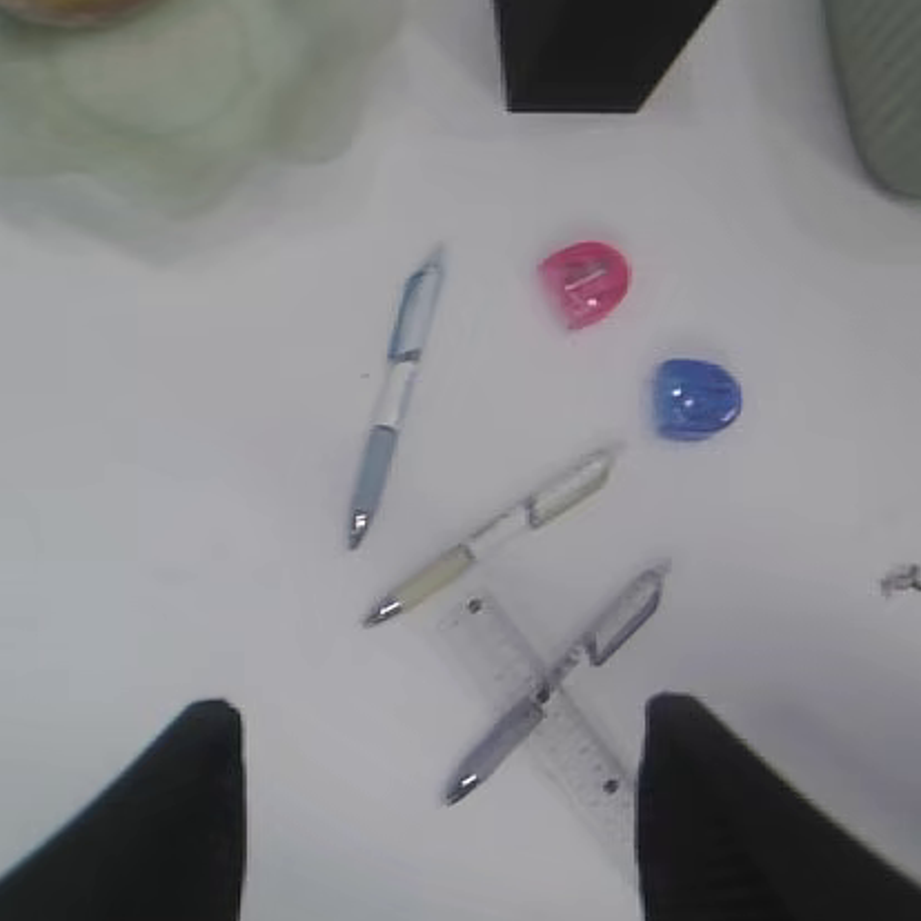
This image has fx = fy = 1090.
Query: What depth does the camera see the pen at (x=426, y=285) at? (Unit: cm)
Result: around 50.4 cm
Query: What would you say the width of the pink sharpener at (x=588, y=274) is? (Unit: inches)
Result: around 1.6 in
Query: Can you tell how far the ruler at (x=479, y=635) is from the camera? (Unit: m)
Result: around 0.478 m
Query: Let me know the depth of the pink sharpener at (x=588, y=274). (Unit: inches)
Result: around 20.3 in
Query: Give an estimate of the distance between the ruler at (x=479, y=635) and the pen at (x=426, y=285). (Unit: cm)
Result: around 16.1 cm
